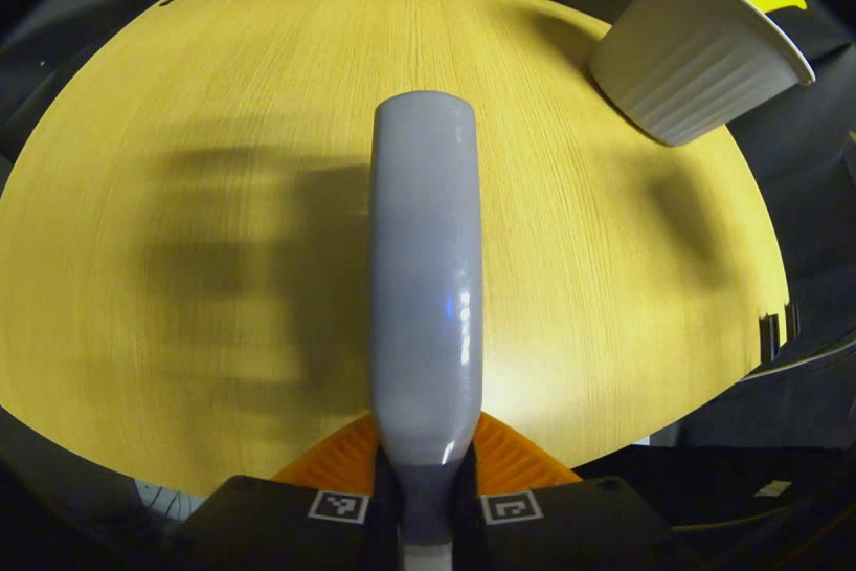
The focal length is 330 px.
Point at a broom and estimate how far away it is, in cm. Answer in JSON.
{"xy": [426, 272], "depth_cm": 10.7}
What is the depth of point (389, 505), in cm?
7.3
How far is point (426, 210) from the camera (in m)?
0.110
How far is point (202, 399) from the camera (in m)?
0.156
